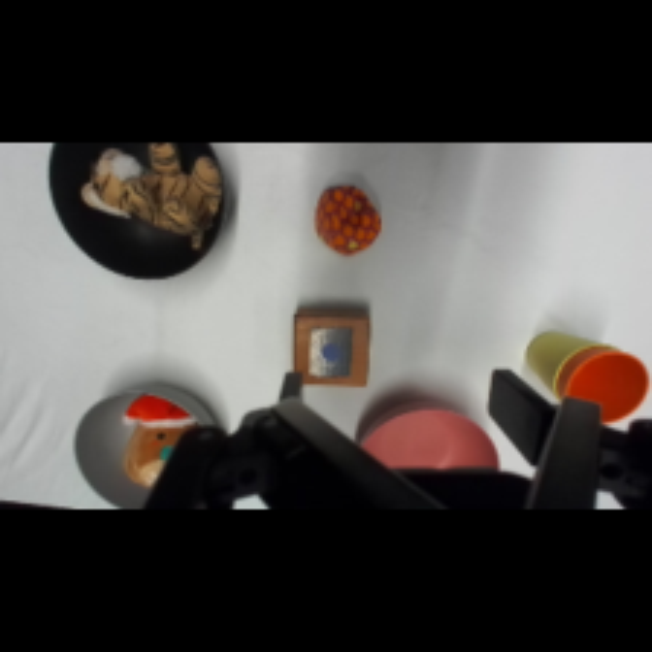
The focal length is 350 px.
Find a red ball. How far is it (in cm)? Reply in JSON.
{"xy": [347, 219], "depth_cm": 36.7}
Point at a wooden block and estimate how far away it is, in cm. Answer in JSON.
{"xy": [333, 347], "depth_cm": 41.3}
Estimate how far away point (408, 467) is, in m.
0.490
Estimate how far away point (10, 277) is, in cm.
44.0
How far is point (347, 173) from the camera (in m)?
0.400
